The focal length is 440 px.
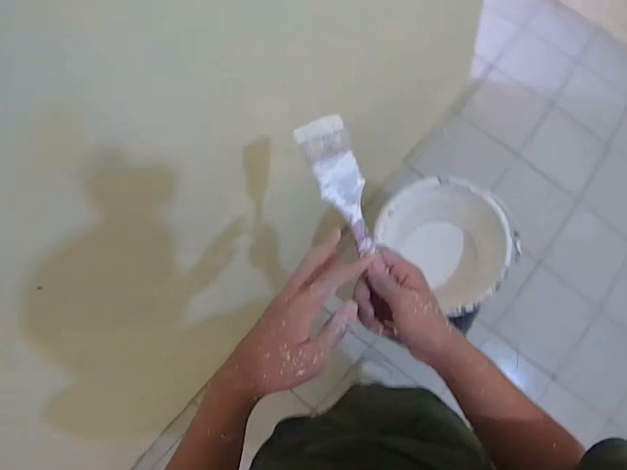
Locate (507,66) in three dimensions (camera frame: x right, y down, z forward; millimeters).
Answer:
(828, -715, 1629)

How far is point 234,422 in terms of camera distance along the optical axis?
1.261 feet

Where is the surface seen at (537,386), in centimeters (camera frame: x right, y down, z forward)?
(77.8, 55.4, 132.5)

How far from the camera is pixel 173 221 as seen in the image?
73.1 centimetres

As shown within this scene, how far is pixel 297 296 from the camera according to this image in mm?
397

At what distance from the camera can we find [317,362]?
377mm

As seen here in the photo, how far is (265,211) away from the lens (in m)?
1.023

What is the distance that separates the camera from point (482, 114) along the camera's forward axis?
1.630 metres

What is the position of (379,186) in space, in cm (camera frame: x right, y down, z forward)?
(24.1, -17.6, 156.8)

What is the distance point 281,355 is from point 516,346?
127.3 cm

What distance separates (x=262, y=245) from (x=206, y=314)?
0.753ft

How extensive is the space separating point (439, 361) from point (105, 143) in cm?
49.6

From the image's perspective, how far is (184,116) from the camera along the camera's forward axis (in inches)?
25.47

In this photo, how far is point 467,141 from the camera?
1.614 m

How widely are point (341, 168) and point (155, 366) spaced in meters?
0.662

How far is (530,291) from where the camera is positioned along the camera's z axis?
143.5cm

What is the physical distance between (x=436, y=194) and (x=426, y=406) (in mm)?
509
